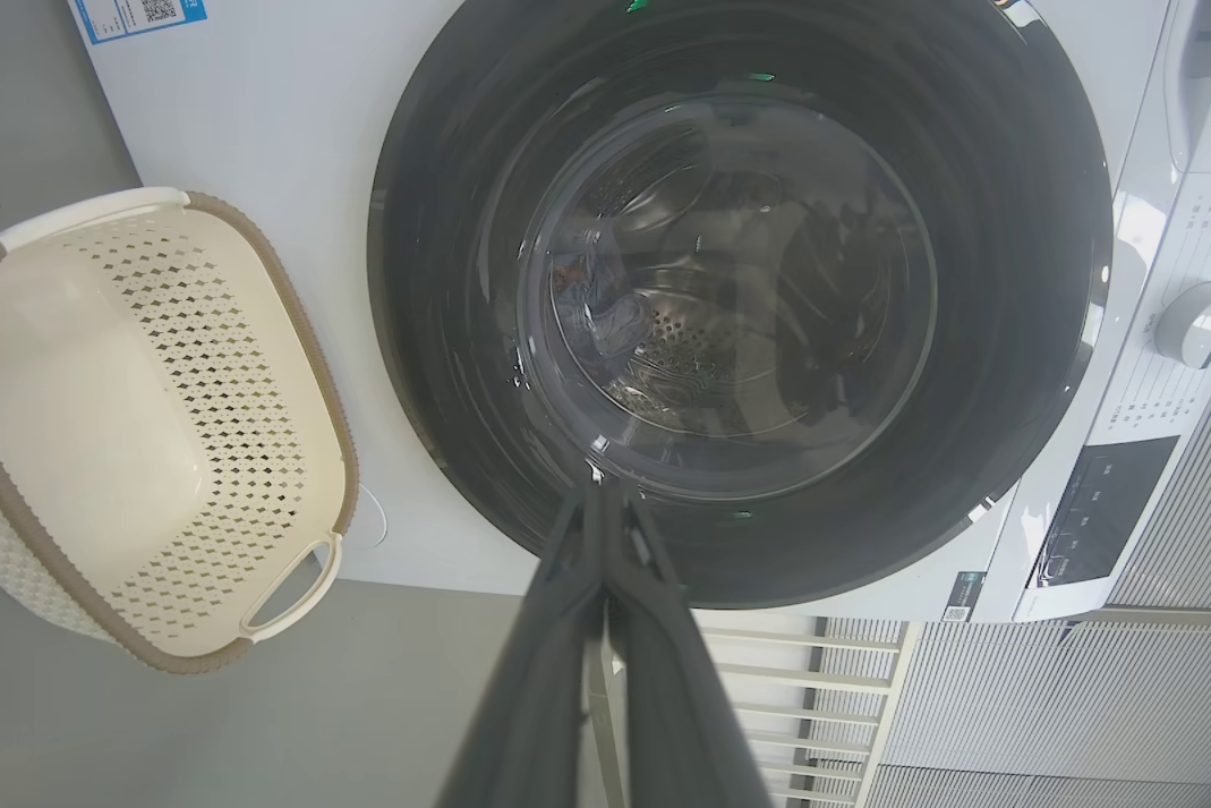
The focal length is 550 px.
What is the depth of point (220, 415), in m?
0.463
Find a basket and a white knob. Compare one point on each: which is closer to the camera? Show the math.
Basket: pixel (124, 445), depth ≈ 42.1 cm
White knob: pixel (1205, 324), depth ≈ 32.5 cm
Depths: 32.5 < 42.1
Closer: white knob
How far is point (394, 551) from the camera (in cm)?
55.7
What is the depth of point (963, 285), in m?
0.327
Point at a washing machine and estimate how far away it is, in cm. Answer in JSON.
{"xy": [798, 258], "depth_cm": 38.1}
